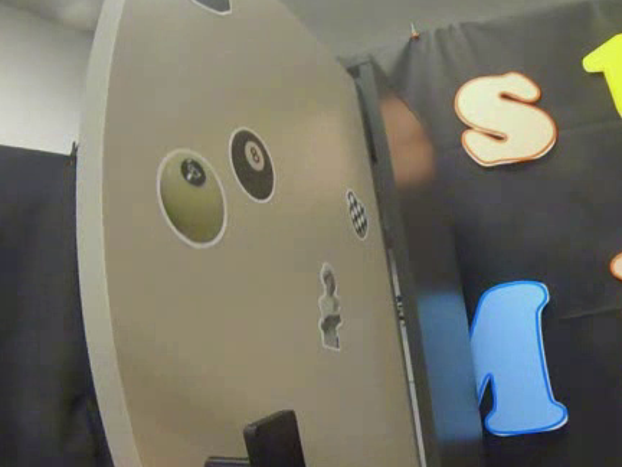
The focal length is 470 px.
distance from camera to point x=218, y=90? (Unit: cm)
Point x=218, y=90 sits about 24.4cm away.
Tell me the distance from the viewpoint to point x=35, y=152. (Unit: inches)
Approximately 50.3in.
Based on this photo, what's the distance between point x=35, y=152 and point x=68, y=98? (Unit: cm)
I'd say 70.0cm.
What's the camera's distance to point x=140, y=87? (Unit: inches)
Around 7.4in.
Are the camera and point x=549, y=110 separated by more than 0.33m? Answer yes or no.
yes
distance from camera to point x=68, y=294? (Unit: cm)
120.6cm, roughly.
